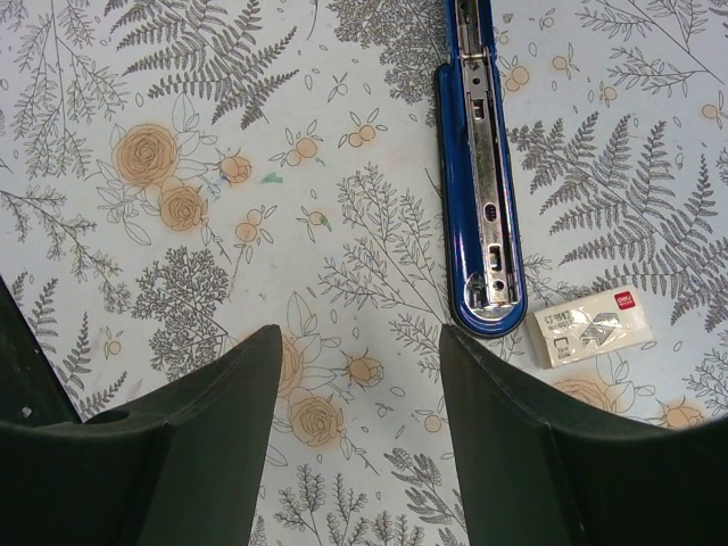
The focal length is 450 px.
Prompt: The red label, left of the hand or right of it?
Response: right

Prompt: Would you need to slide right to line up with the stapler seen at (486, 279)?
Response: yes

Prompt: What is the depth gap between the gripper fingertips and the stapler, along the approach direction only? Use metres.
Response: about 0.058 m

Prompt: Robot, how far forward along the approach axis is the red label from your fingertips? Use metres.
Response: about 0.055 m

